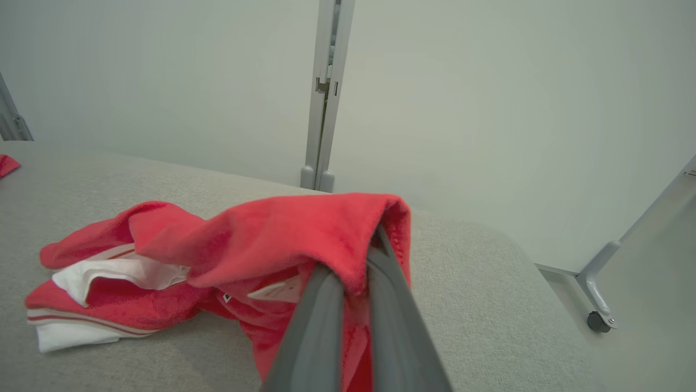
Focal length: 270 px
<question>In this picture, how far from the camera is the spot at pixel (361, 48) (mm)?</question>
<answer>651</answer>
<question>How far is the spot at pixel (82, 122) from me, looking through this camera (mm)?</question>
<answer>824</answer>
<question>What's the 3D distance the spot at pixel (122, 132) to the spot at pixel (430, 179) (mm)?</question>
<answer>974</answer>
<question>Camera-to-spot at pixel (122, 132) range (mm)?</question>
<answer>829</answer>
<question>The spot at pixel (629, 104) — depth (mm)?</question>
<answer>624</answer>
<question>Has the spot at pixel (593, 204) got more than 300 mm of space between it and the camera? Reply YES or NO.</question>
<answer>YES</answer>
<question>How far into the scene is the spot at pixel (477, 166), counting from the camera (mm)?</question>
<answer>763</answer>
